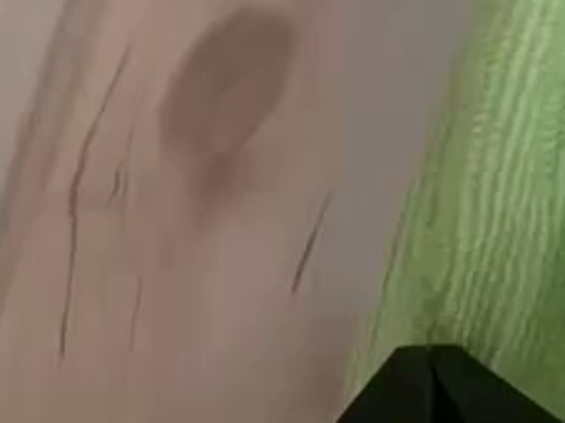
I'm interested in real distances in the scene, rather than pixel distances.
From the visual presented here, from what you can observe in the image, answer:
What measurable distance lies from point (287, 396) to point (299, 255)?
2.0cm

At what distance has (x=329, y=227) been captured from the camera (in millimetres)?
119

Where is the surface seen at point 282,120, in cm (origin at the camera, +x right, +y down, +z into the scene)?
(0.0, -1.4, 12.3)

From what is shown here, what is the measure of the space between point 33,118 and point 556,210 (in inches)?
3.12

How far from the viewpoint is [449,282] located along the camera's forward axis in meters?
0.106

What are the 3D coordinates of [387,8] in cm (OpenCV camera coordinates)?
(1.6, -3.1, 12.6)

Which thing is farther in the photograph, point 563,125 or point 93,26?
point 93,26

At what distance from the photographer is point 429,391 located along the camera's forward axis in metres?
0.087

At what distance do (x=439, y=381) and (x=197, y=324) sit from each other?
0.041 metres

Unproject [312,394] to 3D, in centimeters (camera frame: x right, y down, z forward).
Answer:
(0.4, 2.6, 11.3)

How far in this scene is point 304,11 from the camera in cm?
12.7

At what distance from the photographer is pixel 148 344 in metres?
0.118

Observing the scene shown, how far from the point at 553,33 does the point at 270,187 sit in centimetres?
4.7

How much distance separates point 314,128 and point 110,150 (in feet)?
0.102

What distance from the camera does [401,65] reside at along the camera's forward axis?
0.404ft

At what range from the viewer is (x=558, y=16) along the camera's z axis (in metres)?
0.113

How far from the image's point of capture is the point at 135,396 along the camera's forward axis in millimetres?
116

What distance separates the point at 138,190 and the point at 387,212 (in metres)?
0.037

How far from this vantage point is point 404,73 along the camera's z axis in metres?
0.123

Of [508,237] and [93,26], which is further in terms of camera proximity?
[93,26]
